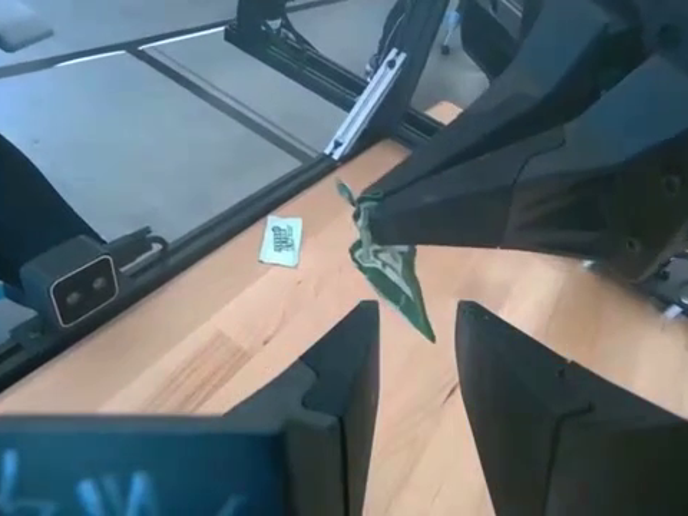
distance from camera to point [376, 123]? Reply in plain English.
Around 60.5 cm.
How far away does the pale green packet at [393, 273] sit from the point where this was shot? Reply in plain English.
I'd say 12.2 cm.
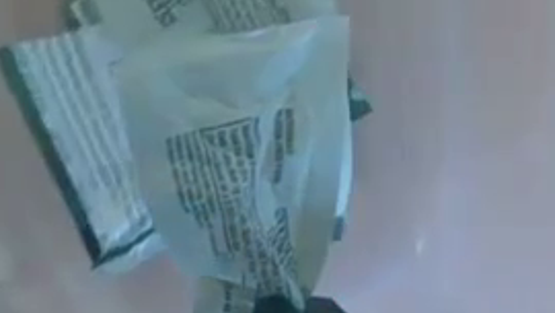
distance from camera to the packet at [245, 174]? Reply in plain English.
Around 11.3 cm.
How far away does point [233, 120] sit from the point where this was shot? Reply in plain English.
I'd say 11.3 cm.
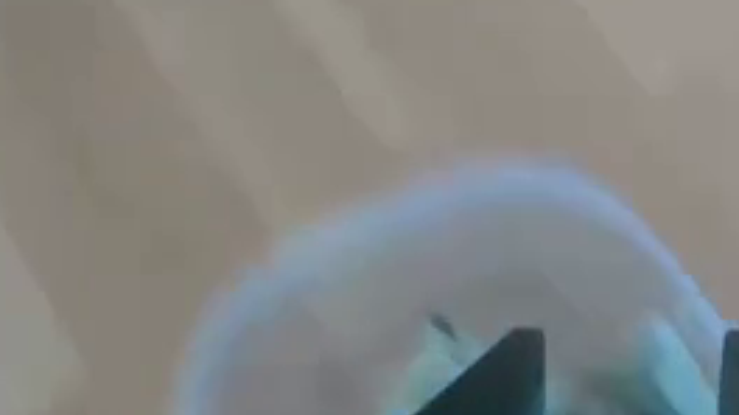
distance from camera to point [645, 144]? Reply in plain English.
Around 20.7 cm.
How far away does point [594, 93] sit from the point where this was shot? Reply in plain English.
I'd say 21.3 cm.
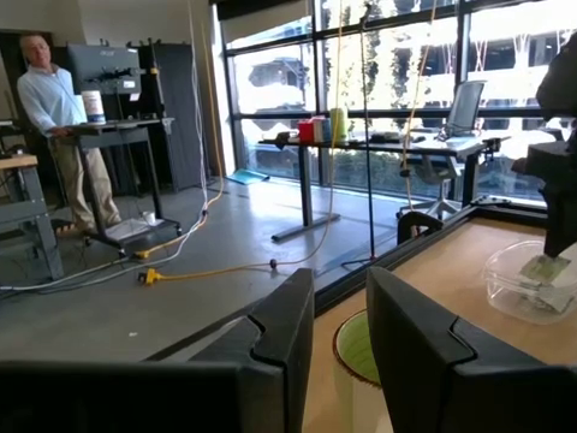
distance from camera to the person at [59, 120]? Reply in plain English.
Around 283.3 cm.
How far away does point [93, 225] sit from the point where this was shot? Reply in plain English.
I'd say 329.1 cm.
